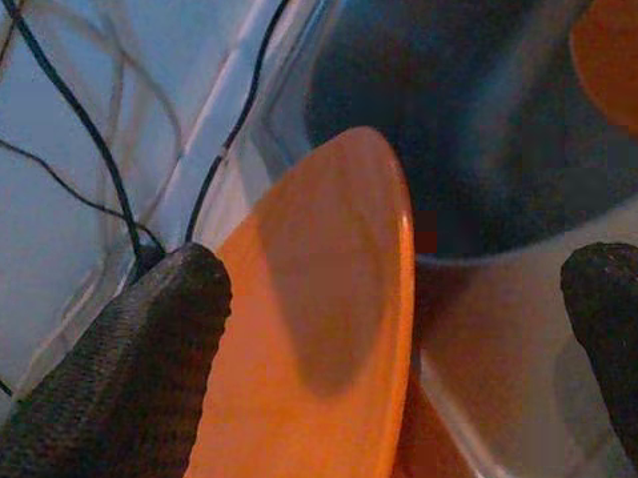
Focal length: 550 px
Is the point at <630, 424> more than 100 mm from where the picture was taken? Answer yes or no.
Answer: no
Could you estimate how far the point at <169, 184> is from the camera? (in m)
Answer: 0.532 m
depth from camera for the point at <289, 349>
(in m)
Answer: 0.192 m
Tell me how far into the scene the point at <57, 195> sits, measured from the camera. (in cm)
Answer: 50.1 cm
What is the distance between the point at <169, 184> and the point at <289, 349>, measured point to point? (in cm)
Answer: 37.6 cm
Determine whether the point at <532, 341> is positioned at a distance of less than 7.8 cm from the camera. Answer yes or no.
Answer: no
